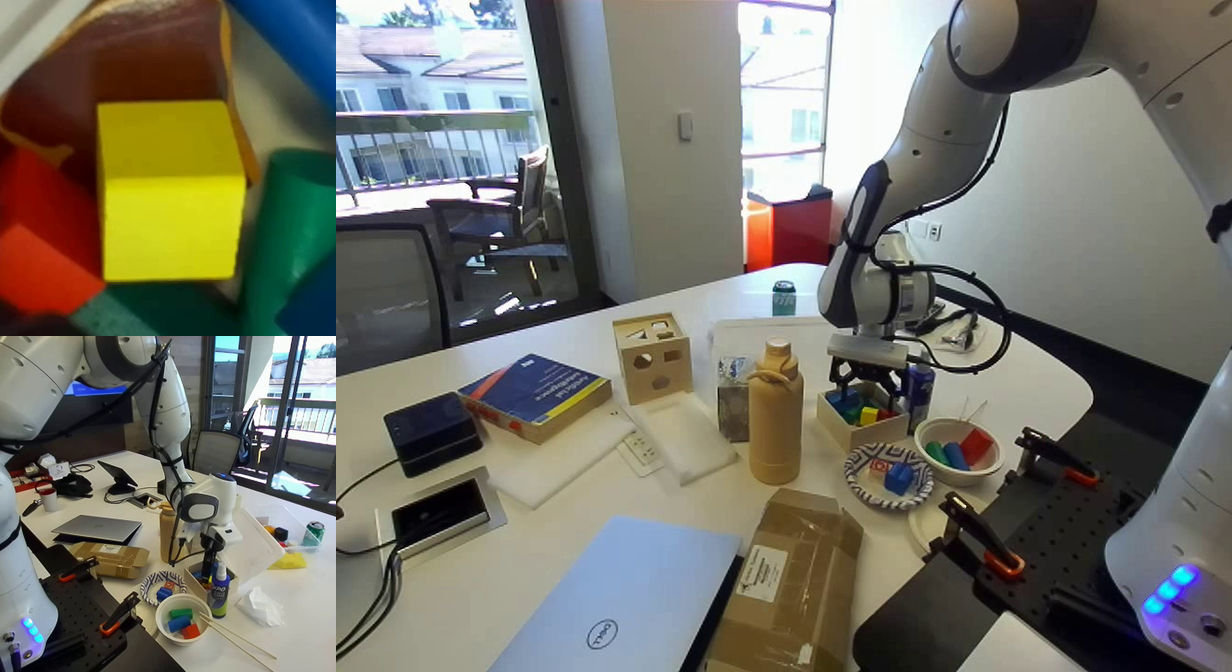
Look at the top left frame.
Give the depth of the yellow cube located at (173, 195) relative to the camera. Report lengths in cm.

about 17.2cm

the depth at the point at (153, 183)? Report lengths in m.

about 0.171m

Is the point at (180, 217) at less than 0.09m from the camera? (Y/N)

N

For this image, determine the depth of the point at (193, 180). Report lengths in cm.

about 17.1cm

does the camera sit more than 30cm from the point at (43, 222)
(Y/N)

N

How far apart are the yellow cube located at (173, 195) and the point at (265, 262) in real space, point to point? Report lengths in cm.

about 4.7cm

